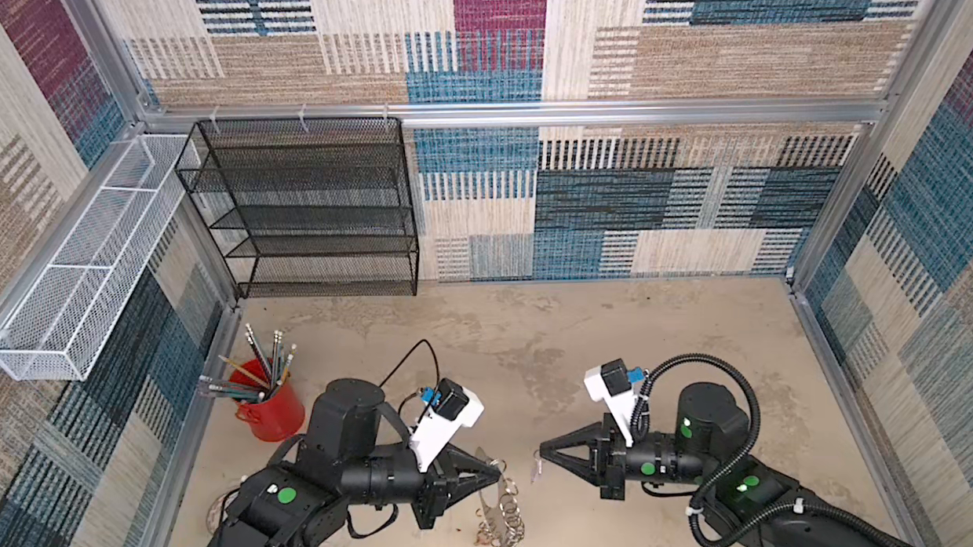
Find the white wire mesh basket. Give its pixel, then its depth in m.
(52, 330), 0.713 m
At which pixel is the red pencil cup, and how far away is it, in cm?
(271, 412), 93.8 cm
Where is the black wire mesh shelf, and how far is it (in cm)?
(325, 206), 111.5 cm
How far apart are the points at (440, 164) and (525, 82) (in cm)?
21.1
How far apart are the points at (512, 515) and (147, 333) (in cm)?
69.7
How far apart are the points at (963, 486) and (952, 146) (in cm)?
48.4
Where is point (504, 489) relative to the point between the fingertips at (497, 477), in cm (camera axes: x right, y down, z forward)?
0.7, 1.1, -1.0
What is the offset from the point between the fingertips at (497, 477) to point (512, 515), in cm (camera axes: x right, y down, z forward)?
1.6, 4.3, -0.2
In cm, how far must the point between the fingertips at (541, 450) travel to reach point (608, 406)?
10.7
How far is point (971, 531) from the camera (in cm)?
83.7
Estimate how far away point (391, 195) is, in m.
1.104
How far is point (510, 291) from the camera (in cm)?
122.8
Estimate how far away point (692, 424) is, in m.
0.613
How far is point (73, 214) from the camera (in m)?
0.788
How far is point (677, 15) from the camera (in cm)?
85.7
